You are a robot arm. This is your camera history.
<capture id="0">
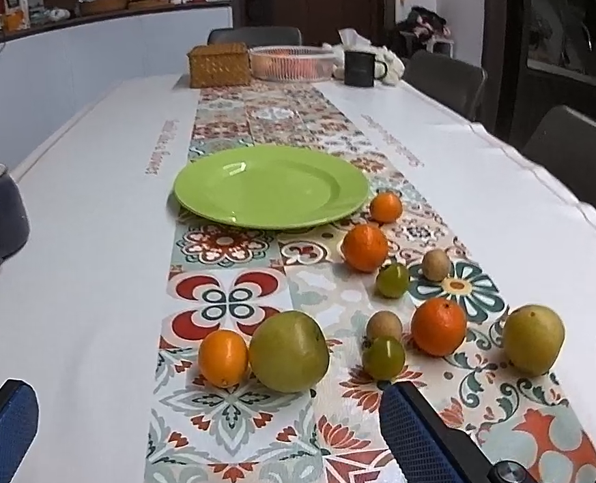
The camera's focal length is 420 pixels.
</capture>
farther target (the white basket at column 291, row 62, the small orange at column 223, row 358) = white basket
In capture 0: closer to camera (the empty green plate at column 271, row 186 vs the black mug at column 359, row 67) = empty green plate
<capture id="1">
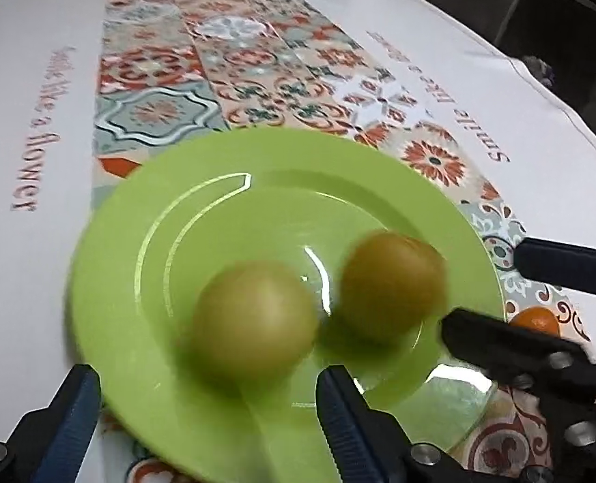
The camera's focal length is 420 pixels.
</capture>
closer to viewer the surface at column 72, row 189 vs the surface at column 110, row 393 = surface at column 110, row 393
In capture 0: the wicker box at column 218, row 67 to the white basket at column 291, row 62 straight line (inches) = 7.6
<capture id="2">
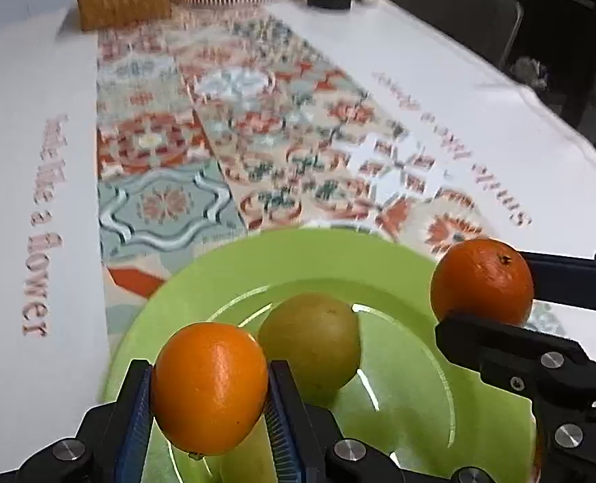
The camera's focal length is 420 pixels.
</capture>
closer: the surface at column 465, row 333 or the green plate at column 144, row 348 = surface at column 465, row 333
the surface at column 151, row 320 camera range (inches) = 8.0
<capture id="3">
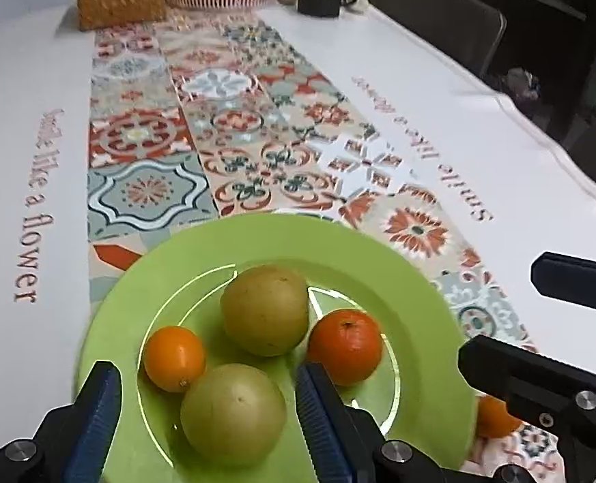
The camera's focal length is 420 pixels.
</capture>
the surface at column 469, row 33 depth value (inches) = 25.8
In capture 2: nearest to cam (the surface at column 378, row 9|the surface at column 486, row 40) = surface at column 486, row 40
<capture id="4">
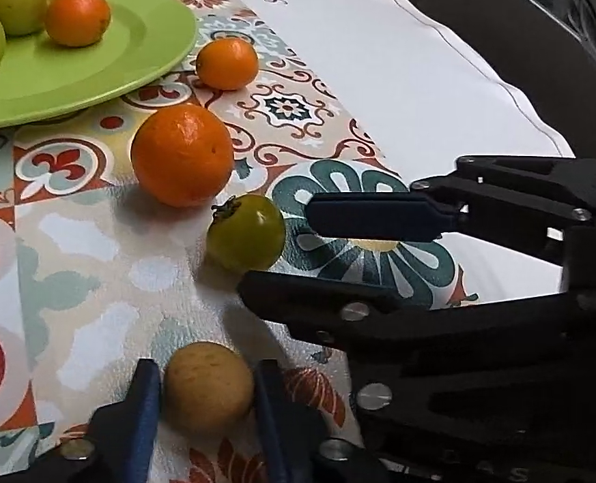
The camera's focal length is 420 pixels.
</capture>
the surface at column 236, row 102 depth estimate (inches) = 8.9
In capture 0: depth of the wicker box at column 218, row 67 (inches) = 39.5
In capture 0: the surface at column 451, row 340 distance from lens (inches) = 10.5
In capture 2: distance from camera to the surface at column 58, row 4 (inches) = 51.0
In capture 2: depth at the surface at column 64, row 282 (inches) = 9.3
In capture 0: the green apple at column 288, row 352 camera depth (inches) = 9.0
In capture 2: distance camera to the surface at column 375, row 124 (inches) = 15.8
